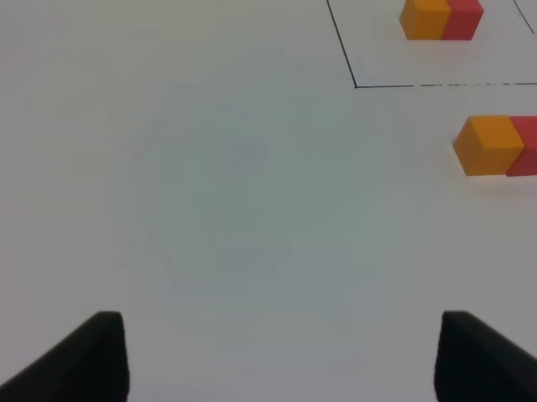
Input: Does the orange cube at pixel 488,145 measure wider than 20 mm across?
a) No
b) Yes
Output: b
